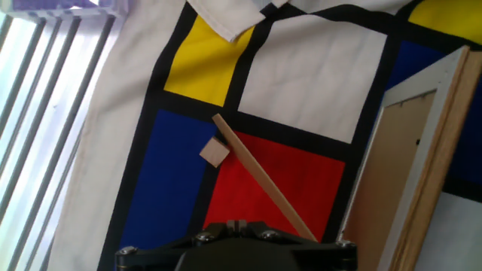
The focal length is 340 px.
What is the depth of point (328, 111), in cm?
47.0
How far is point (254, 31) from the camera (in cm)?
43.6
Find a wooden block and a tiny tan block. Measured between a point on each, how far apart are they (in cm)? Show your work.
Wooden block: at (248, 161), depth ≈ 41.5 cm
Tiny tan block: at (215, 151), depth ≈ 43.8 cm
Gap in the image plane ≈ 4.5 cm
Depth gap = 43.8 - 41.5 = 2.3 cm
Straight-line distance = √(gap in the image plane² + depth gap²) = √(4.5² + 2.3²) = 5.1 cm
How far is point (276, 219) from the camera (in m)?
0.481
